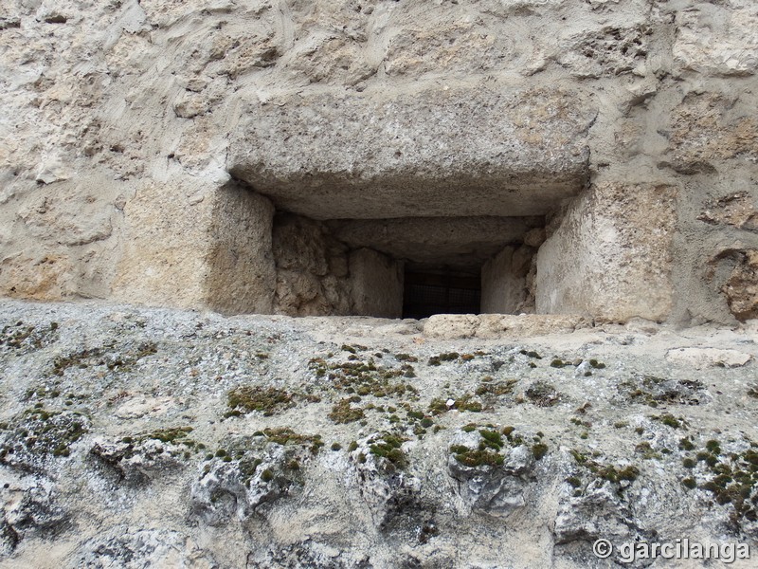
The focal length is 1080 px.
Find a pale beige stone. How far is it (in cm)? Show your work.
Position in the image: (198, 247)
Edges: (124, 242), (272, 257)
Size in the image = sqrt((272 - 124)**2 + (257 - 242)**2) = 149 px
Actual size ~ 39.2 cm
Depth = focal length * actual size / size in the image = 1080 * 39.2 / 149 = 284.1 cm
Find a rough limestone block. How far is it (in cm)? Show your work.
Position in the image: (416, 152)
Edges: (228, 157), (586, 149)
Size in the image = sqrt((586 - 228)**2 + (157 - 149)**2) = 358 px
Actual size ~ 91.7 cm
Depth = focal length * actual size / size in the image = 1080 * 91.7 / 358 = 276.6 cm
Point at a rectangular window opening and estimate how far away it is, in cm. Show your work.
Position in the image: (441, 292)
Edges: (403, 294), (480, 290)
Size in the image = sqrt((480 - 403)**2 + (294 - 290)**2) = 77 px
Actual size ~ 27.5 cm
Depth = focal length * actual size / size in the image = 1080 * 27.5 / 77 = 385.7 cm
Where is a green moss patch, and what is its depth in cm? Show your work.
Position in the image: (258, 400)
Edges: (226, 402), (292, 399)
Size in the image = sqrt((292 - 226)**2 + (402 - 399)**2) = 66 px
Actual size ~ 14.2 cm
Depth = focal length * actual size / size in the image = 1080 * 14.2 / 66 = 232.4 cm
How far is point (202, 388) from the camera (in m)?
2.407
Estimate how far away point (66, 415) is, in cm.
233.5
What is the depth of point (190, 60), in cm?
296.5
